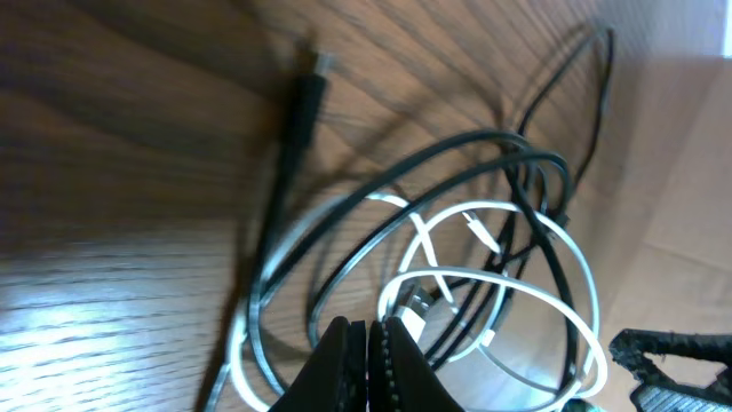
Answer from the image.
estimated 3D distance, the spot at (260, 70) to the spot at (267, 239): 48 mm.
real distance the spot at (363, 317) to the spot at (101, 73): 125 mm.
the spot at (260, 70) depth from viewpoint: 92 mm.
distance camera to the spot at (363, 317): 160 mm.
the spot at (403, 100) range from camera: 132 mm.
